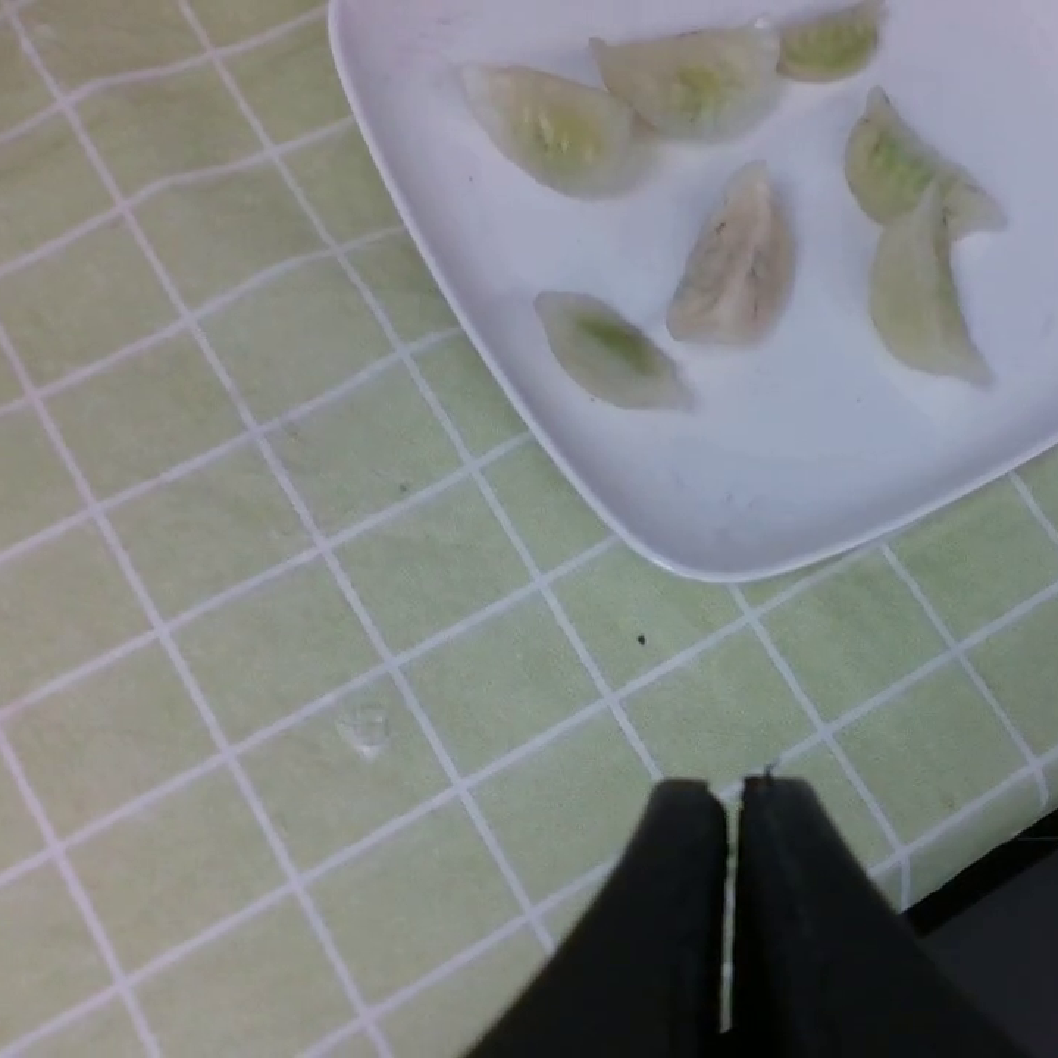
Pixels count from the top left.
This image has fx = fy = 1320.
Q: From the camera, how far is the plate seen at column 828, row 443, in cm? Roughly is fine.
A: 40
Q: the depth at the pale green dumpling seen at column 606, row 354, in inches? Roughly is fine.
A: 15
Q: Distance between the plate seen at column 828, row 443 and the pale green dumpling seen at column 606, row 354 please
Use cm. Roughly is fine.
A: 7
